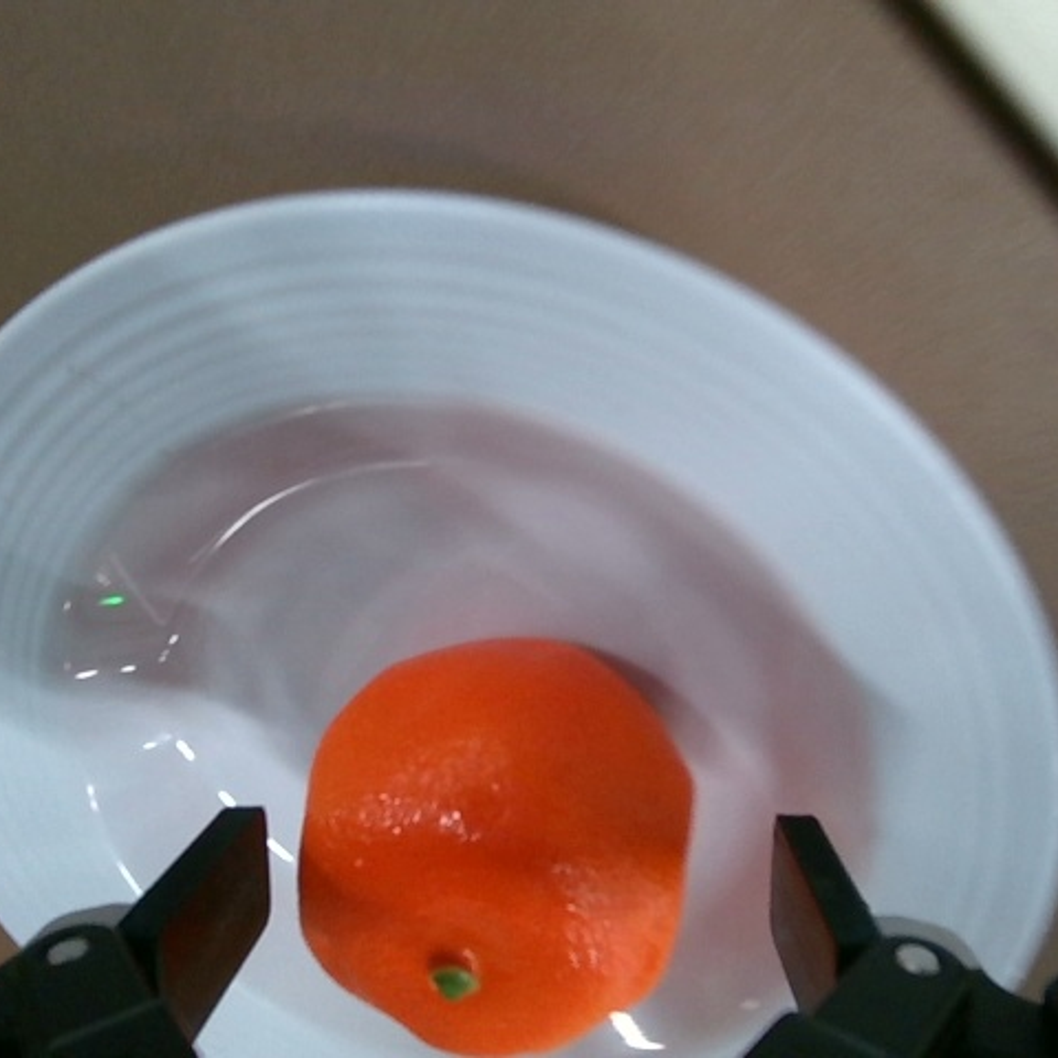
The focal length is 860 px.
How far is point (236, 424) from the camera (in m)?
0.15
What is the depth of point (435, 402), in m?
0.15
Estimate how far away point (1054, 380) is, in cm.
13.9
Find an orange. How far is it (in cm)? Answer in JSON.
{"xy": [497, 821], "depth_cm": 13.2}
